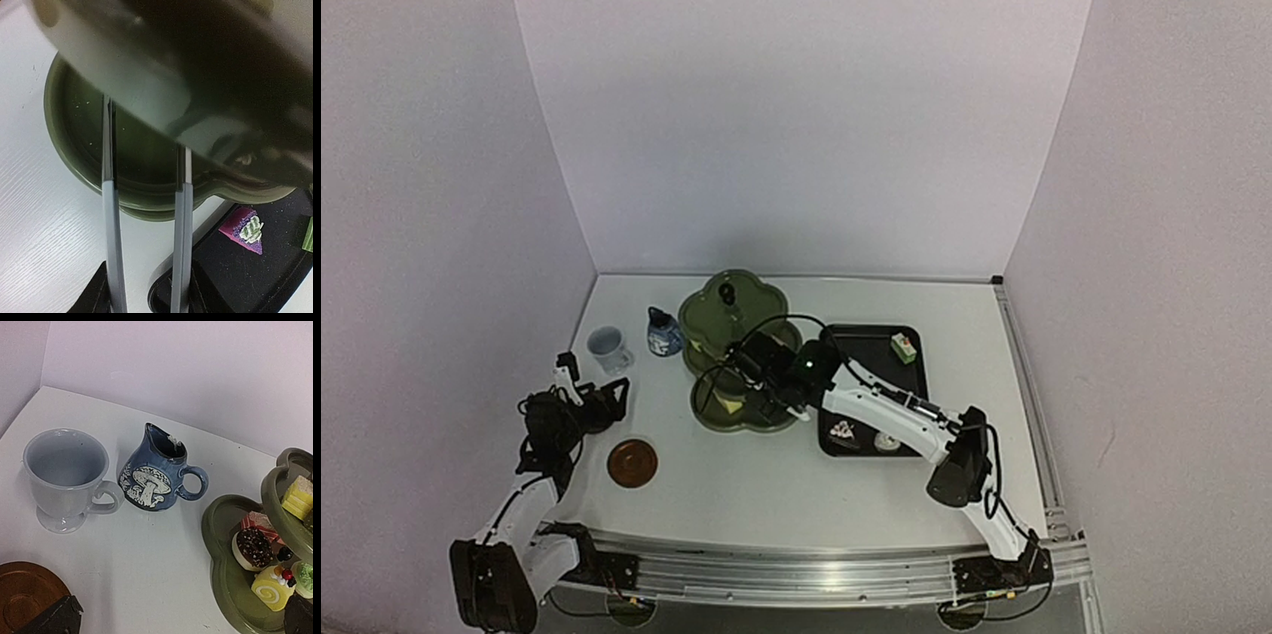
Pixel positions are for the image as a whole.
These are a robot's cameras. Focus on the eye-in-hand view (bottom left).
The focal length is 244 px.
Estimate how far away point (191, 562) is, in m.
0.31
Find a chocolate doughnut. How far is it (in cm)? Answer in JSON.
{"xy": [253, 547], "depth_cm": 33.3}
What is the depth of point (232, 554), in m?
0.34
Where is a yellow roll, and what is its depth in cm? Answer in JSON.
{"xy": [274, 583], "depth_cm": 28.9}
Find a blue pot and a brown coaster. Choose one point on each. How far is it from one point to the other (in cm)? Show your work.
Blue pot: at (155, 470), depth: about 30.6 cm
Brown coaster: at (9, 602), depth: about 17.4 cm
Offset across the image: about 18.7 cm
Depth offset = 30.6 - 17.4 = 13.2 cm
Distance = sqrt(offset across the image^2 + depth offset^2) = sqrt(18.7^2 + 13.2^2) = 22.9 cm
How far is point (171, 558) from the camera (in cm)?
30.4
